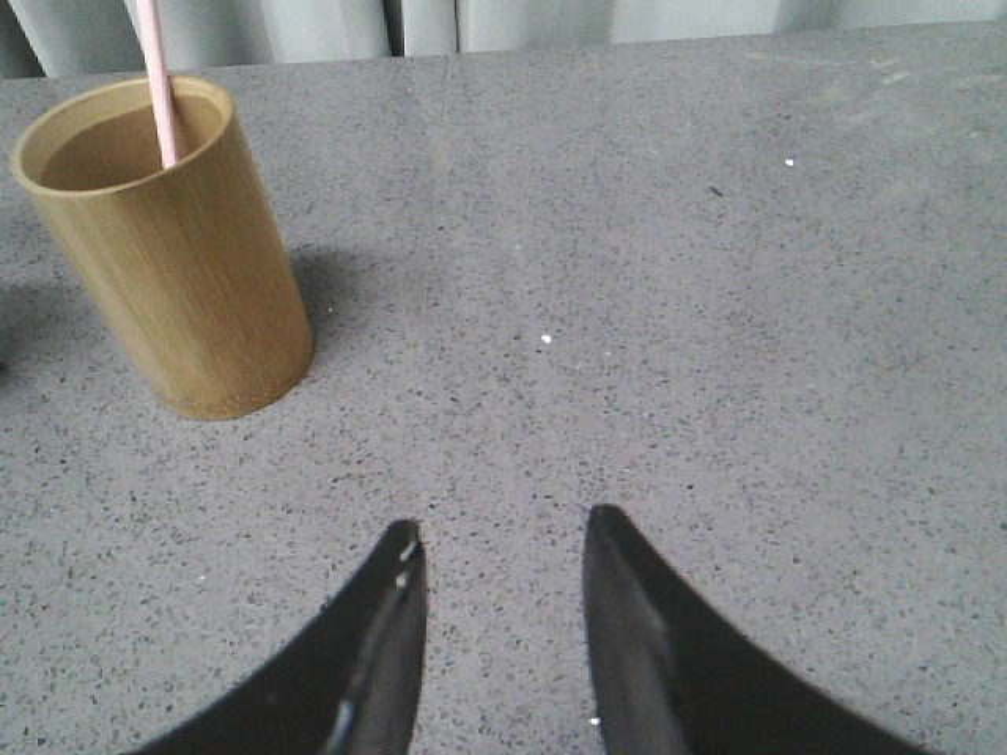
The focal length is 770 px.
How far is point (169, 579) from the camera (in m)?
0.308
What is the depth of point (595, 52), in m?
0.576
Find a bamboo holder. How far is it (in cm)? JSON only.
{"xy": [172, 260], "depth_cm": 28.8}
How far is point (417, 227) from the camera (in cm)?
45.0
